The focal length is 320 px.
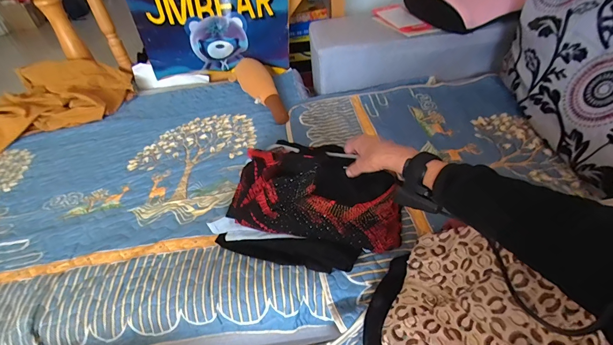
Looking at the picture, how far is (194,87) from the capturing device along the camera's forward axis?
3.644 ft

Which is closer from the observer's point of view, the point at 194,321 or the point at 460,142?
the point at 194,321

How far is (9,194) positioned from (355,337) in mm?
862

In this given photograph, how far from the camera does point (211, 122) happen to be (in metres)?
0.922

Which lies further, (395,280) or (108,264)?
(108,264)

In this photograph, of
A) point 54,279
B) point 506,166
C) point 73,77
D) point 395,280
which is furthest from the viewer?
point 73,77

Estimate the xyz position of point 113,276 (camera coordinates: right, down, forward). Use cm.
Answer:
(-34.2, 18.5, 57.2)

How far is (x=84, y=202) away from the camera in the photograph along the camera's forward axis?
2.399 feet

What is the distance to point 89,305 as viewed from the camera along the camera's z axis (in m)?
0.541

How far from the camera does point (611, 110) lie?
24.76 inches

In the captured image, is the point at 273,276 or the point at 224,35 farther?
the point at 224,35

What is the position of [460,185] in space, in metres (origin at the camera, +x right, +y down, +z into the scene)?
(0.197, 0.017, 0.413)

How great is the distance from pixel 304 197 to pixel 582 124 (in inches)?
24.01

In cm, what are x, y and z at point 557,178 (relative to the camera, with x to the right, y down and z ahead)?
(52.3, 1.3, 67.2)

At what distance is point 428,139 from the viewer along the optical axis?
2.617 ft

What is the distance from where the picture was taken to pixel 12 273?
1.979 feet

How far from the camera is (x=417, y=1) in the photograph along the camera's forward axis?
956 millimetres

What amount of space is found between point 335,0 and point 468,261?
95.9 cm

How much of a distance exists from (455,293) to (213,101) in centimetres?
85.5

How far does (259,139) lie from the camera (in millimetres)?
842

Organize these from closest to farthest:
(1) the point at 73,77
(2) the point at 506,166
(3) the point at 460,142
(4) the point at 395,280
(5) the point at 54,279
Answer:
(4) the point at 395,280 → (5) the point at 54,279 → (2) the point at 506,166 → (3) the point at 460,142 → (1) the point at 73,77

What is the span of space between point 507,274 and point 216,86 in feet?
3.200

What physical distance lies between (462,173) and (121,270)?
58.6cm
